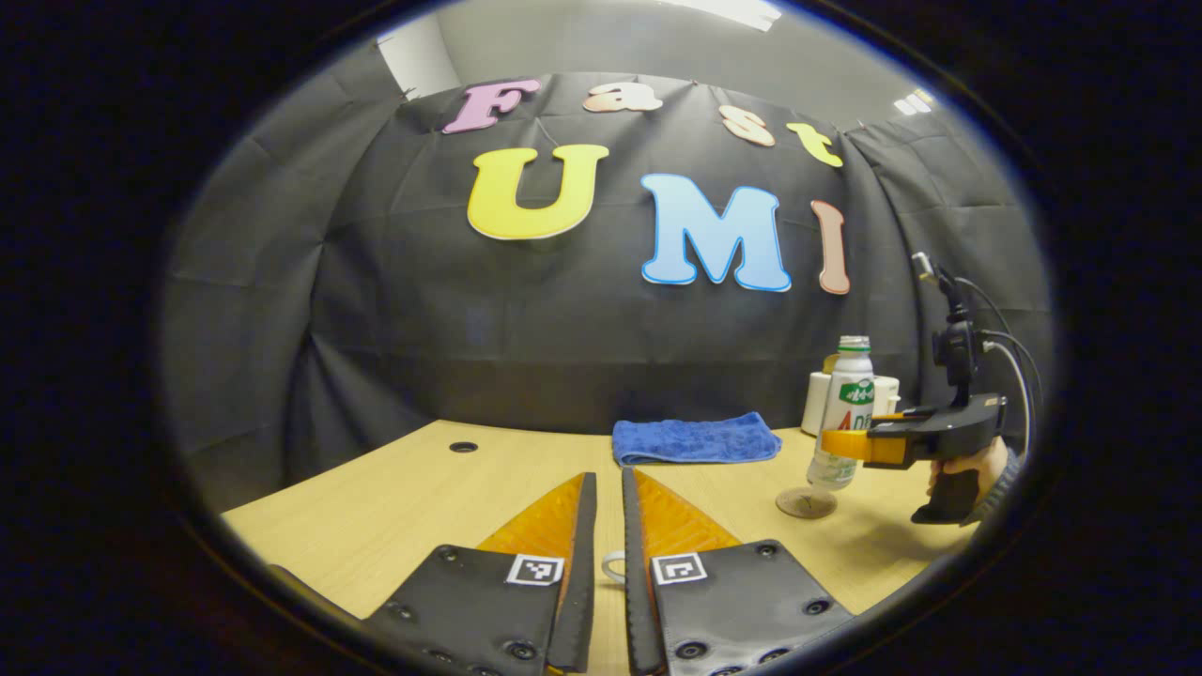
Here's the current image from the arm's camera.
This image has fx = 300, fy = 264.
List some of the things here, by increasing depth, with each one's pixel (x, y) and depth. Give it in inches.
1. round wooden coaster: [808, 502]; 11.2 in
2. blue towel: [746, 437]; 21.4 in
3. yellow letter U: [493, 211]; 24.6 in
4. blue letter M: [747, 221]; 25.5 in

